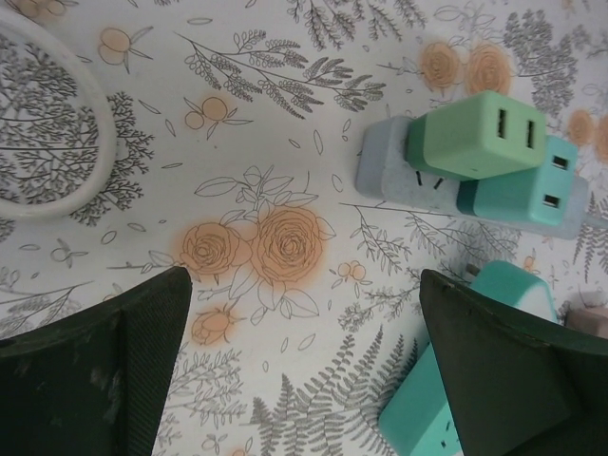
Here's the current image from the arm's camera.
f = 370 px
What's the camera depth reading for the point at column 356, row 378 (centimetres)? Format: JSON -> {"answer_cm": 23.0}
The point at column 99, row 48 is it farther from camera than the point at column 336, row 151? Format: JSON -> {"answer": false}
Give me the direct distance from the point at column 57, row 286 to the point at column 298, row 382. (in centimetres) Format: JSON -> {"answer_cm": 13.3}
